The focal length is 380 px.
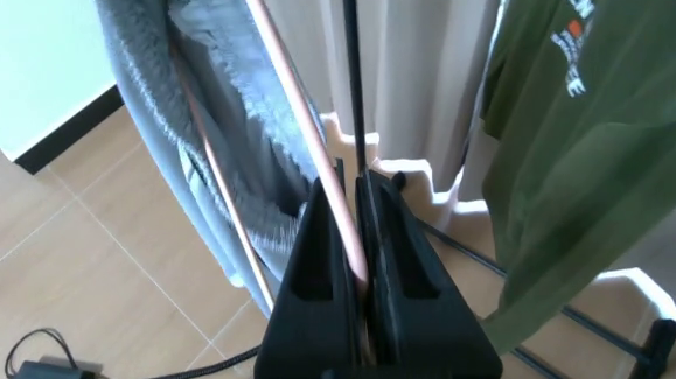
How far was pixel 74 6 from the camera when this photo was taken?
53.92 inches

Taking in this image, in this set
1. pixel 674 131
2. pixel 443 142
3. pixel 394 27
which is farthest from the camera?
pixel 443 142

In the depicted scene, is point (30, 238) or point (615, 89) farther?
point (30, 238)

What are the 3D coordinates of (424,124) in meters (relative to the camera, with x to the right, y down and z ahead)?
(0.218, -0.165, 0.975)

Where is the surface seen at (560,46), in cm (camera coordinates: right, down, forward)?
(23.9, -15.4, 41.5)

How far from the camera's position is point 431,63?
31.27 inches

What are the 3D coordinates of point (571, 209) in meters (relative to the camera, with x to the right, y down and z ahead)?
(0.202, 0.017, 0.333)

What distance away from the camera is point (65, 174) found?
52.06 inches

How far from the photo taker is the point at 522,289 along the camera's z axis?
45.1cm

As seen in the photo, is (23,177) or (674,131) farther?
(23,177)

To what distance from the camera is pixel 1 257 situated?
1.182m

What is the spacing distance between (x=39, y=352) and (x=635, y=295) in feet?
5.151

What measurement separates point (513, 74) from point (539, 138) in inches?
5.97

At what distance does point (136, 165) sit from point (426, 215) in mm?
993

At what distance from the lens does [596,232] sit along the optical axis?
0.313 m

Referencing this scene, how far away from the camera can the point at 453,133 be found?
935 mm

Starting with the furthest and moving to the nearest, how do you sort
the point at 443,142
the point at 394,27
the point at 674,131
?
the point at 443,142, the point at 394,27, the point at 674,131

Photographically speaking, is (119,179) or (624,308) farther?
(119,179)

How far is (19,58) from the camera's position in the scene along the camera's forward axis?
4.190 ft

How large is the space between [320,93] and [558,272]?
94.2 centimetres

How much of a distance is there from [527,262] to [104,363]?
1.075 metres

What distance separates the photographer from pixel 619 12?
12.28 inches

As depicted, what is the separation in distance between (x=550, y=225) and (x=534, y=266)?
6.9cm
